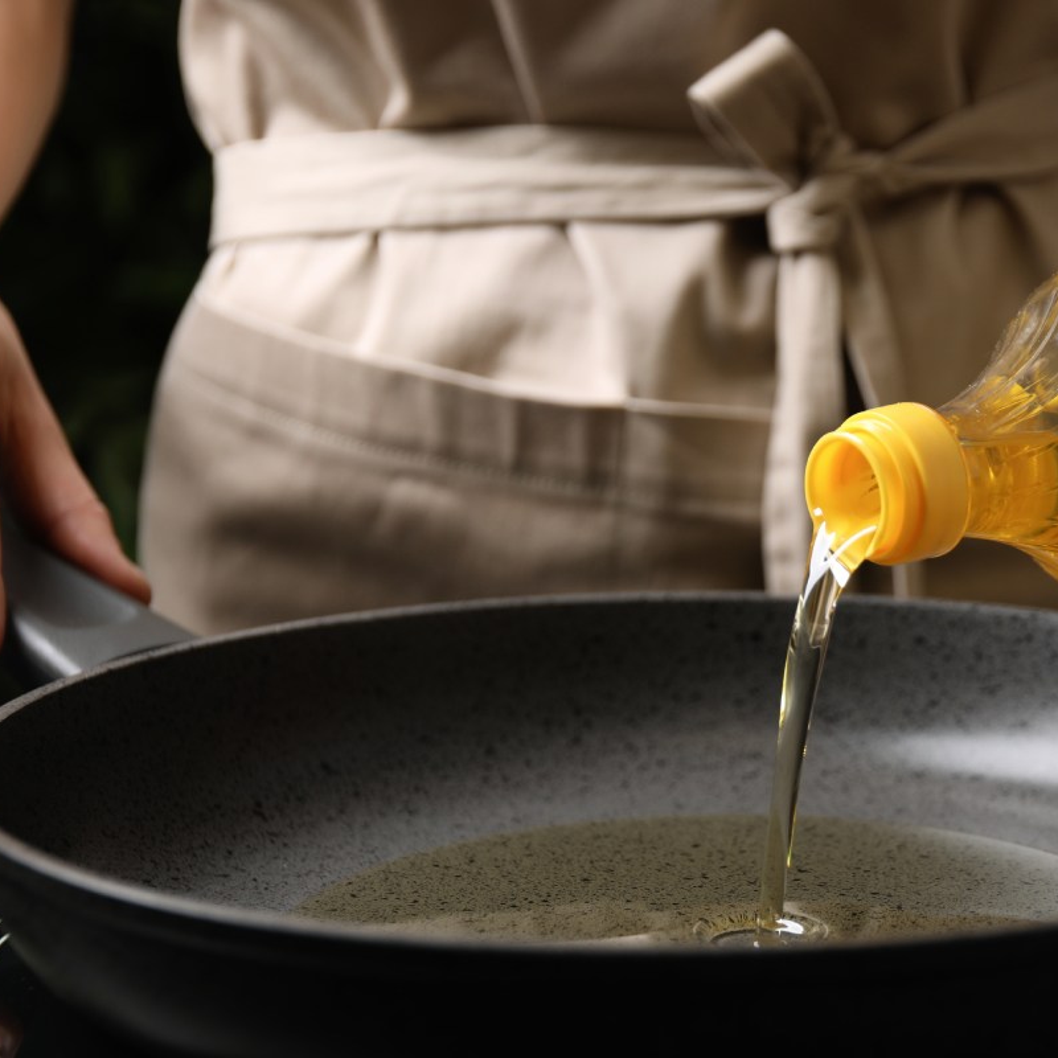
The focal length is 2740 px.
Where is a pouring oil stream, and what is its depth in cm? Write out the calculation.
Pixel: (796, 721)
Edges: (769, 939), (820, 511)
Apparent size = √((820 - 769)² + (939 - 511)²) = 431 px
Physical size ≈ 9.1 cm
Distance from the camera = focal length · physical size / apparent size = 2740 · 9.1 / 431 = 57.9 cm
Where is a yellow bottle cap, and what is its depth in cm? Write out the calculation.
Pixel: (892, 480)
Edges: (816, 443), (967, 520)
Apparent size = √((967 - 816)² + (520 - 443)²) = 169 px
Physical size ≈ 3.3 cm
Distance from the camera = focal length · physical size / apparent size = 2740 · 3.3 / 169 = 53.5 cm
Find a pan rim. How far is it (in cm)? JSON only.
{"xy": [356, 938], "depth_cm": 43.3}
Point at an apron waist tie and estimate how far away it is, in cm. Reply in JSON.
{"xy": [702, 181], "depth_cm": 73.2}
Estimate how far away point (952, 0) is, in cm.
71.6
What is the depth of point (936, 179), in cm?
73.9
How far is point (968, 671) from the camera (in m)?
0.669
